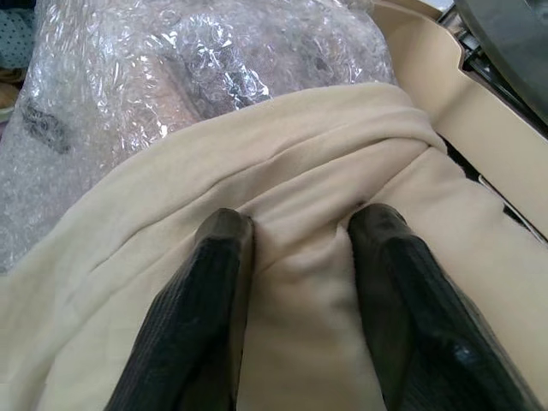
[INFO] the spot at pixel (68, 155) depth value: 15 cm
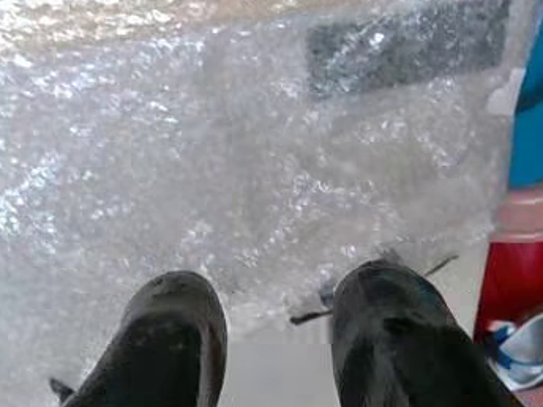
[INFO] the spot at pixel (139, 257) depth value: 45 cm
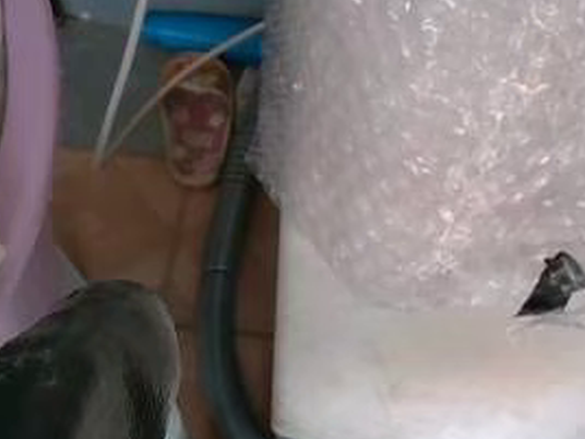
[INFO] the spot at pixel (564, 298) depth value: 32 cm
